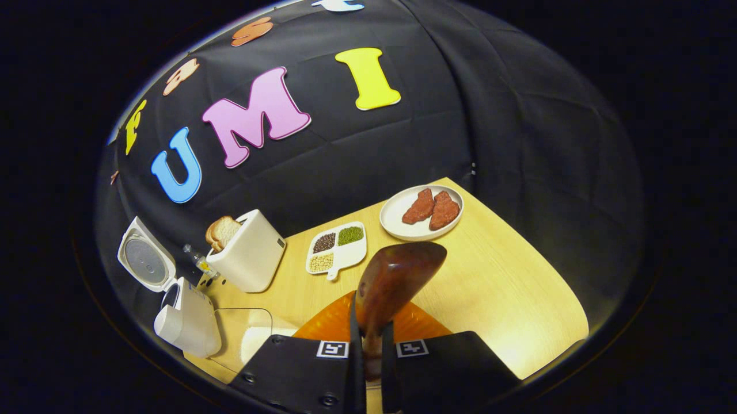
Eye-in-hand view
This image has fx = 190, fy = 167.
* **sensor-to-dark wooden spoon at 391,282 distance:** 7 cm
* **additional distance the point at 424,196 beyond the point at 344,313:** 35 cm
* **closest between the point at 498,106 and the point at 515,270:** the point at 515,270
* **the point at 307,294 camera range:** 34 cm
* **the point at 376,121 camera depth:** 54 cm
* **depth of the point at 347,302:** 12 cm
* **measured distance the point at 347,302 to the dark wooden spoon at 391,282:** 7 cm
